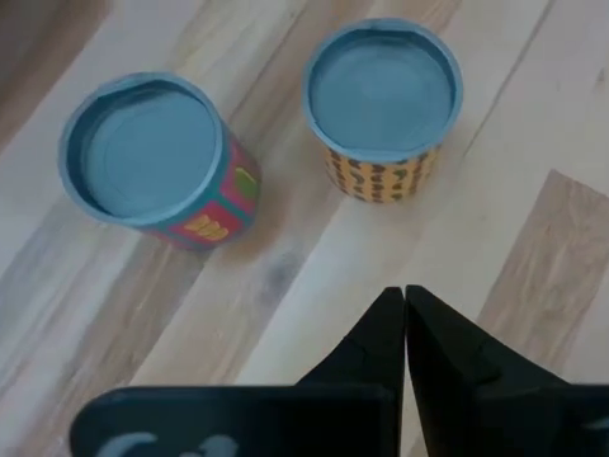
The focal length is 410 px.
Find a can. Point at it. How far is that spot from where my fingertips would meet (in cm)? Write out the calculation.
Where the fingertips would meet: pixel (403, 304), depth ≈ 11.0 cm
Can: pixel (160, 173), depth ≈ 16.5 cm
Ahead = object depth − fingertip depth = 16.5 − 11.0 = 5.5 cm
Right of the fingertips ≈ -9.3 cm
Down from the fingertips ≈ -4.3 cm
Straight-line distance = √(ahead² + right² + down²) = √(5.5² + (-9.3)² + (-4.3)²) = 11.6 cm
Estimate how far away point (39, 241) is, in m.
0.210
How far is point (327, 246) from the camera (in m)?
0.208
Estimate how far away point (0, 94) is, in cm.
22.7
